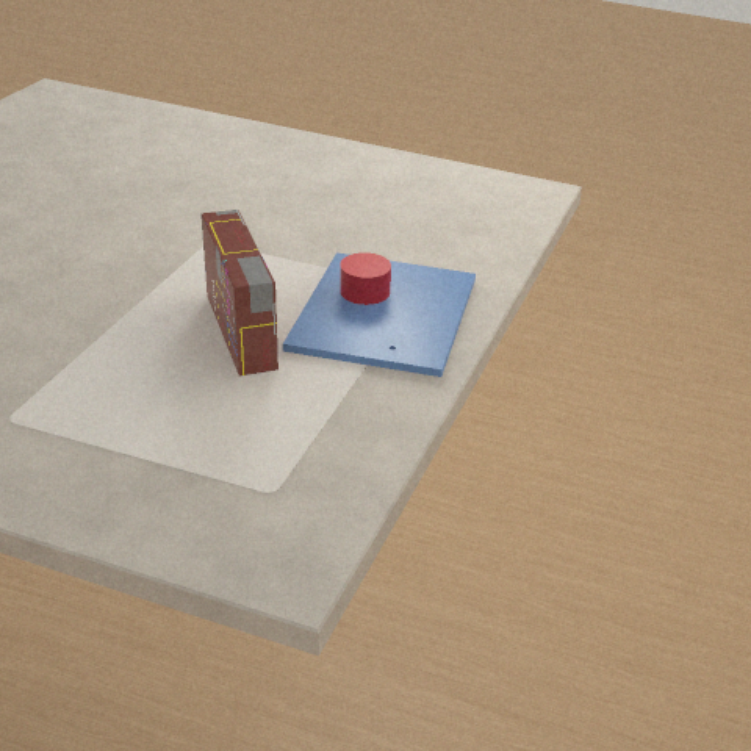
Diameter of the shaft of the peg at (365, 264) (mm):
54
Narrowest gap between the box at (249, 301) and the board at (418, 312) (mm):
12
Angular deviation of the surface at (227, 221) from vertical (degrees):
90
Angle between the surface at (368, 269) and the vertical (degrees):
89
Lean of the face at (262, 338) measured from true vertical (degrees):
0
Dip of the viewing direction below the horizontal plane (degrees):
35
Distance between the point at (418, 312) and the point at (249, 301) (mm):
206
